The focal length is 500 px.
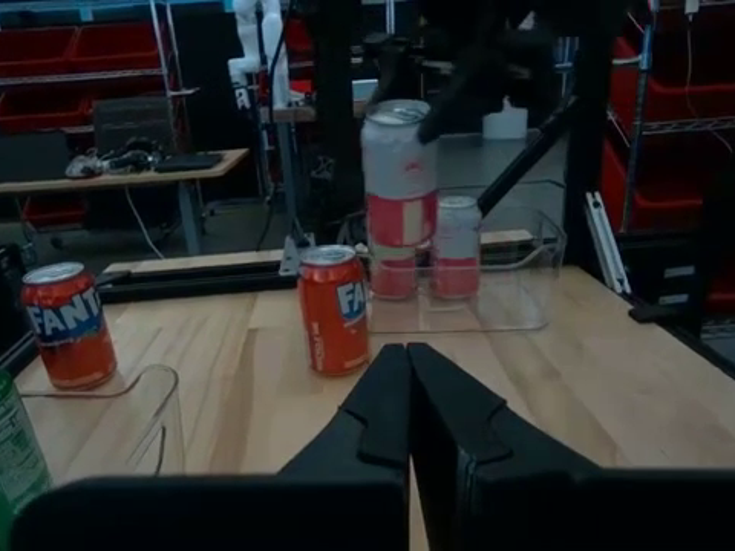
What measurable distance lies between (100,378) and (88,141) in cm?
323.6

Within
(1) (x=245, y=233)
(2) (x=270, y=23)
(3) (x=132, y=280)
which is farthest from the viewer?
(1) (x=245, y=233)

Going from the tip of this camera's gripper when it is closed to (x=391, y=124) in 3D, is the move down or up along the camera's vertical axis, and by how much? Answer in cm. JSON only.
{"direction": "up", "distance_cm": 14.4}

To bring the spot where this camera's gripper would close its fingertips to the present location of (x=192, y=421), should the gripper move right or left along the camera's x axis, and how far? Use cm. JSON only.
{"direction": "left", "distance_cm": 16.8}

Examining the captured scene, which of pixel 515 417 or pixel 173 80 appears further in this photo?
pixel 173 80

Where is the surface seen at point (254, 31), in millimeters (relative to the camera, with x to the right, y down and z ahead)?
(-586, -1271, 2569)

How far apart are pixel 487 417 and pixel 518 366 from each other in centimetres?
45.7

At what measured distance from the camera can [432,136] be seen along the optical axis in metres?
0.403

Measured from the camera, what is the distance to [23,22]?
3.497 metres

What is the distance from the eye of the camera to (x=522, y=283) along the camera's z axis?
688mm

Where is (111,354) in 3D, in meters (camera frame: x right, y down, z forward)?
(-0.274, 0.084, 0.522)

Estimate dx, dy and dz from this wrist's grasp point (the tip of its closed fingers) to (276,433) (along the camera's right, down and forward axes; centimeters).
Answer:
(-8.6, 11.6, 31.4)

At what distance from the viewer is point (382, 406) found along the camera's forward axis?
7.5 cm

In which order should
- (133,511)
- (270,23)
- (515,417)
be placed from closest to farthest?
1. (133,511)
2. (515,417)
3. (270,23)

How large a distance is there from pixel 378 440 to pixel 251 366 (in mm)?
488

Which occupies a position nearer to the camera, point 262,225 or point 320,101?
point 320,101

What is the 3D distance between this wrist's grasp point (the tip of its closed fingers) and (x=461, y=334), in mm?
472

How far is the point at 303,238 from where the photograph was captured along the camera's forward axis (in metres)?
0.812

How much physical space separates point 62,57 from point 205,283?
11.751 ft

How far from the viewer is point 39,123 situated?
10.855 ft

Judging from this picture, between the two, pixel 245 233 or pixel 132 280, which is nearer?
pixel 132 280

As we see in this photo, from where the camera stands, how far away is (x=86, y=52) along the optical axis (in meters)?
3.398

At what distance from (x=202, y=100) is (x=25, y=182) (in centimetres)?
138.3

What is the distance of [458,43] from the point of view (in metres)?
0.416

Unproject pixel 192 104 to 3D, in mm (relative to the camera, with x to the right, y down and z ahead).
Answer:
(-1241, -1208, 3485)

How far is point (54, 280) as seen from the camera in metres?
0.464

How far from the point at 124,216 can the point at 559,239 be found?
2.882 m
